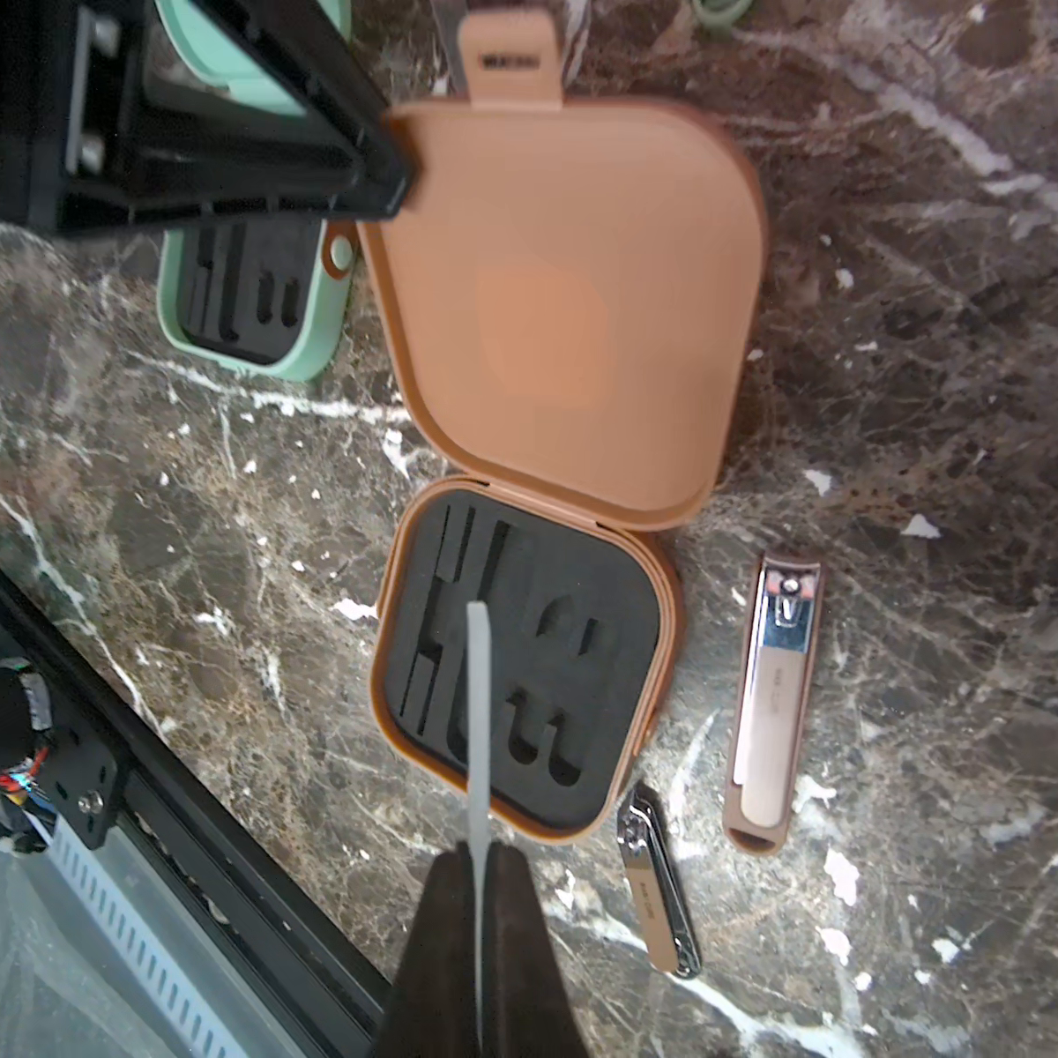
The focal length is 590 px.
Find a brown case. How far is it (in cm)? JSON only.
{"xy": [568, 258], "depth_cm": 15.8}
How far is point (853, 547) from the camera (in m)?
0.18
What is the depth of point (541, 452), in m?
0.20
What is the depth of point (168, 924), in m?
0.34
